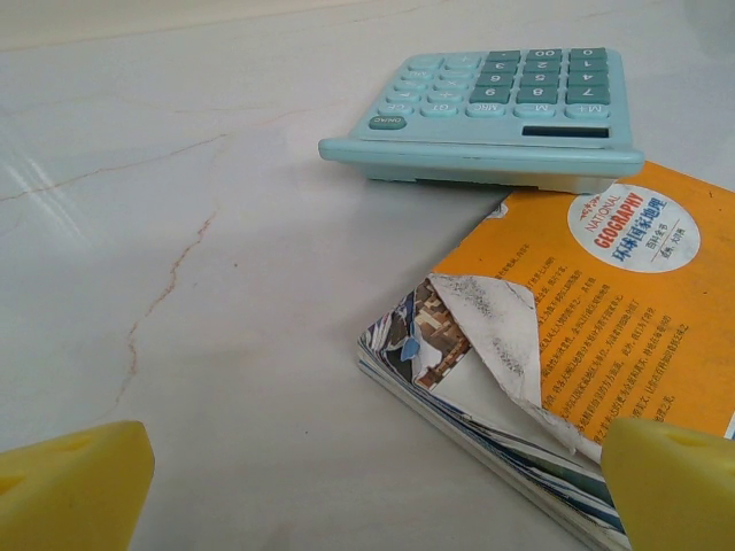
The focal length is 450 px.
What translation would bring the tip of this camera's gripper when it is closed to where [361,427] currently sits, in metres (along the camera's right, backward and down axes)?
(-0.004, -0.058, 0.017)

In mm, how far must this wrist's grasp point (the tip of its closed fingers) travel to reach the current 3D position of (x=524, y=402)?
57

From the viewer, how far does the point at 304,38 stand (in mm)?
334

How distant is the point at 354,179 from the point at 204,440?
0.14 metres

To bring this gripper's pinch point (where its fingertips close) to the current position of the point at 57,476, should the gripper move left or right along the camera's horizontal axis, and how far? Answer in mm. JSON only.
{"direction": "left", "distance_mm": 50}

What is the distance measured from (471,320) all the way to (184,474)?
0.11m

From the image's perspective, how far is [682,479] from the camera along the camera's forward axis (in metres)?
0.07

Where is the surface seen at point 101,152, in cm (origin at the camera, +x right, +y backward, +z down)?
(-15.8, -26.5, -7.2)

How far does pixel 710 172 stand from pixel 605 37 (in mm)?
140

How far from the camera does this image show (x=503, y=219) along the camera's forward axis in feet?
0.62

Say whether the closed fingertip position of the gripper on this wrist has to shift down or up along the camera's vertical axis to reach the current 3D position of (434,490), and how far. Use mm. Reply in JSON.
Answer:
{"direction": "down", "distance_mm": 32}

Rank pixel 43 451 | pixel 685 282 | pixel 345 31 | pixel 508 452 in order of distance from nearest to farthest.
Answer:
1. pixel 43 451
2. pixel 508 452
3. pixel 685 282
4. pixel 345 31

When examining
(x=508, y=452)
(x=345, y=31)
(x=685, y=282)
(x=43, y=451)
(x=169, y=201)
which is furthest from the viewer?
(x=345, y=31)

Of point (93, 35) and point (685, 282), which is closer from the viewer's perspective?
point (685, 282)

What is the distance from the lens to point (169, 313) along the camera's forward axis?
0.19 metres

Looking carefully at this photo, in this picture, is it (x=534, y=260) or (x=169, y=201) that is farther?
(x=169, y=201)

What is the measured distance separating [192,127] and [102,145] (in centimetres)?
5.5

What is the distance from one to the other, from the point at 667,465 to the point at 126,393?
168mm

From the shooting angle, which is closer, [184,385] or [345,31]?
[184,385]

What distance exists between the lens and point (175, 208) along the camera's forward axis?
228 mm

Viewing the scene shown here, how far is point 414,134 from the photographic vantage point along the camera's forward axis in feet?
0.66

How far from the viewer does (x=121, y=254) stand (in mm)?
212

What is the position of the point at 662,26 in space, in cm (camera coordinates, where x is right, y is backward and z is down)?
(19.7, -30.0, -16.5)

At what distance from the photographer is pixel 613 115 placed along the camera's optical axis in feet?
0.62

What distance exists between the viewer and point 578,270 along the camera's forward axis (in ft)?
0.56

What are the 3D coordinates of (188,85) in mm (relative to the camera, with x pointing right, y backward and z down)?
(-123, -306, -128)

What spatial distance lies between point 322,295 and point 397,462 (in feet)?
0.24
